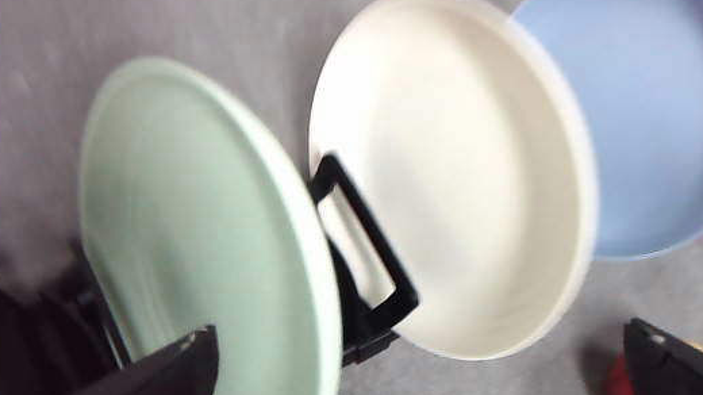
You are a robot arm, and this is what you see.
[INFO] finger-to-green plate at (203,231) gap: 19.0 centimeters.
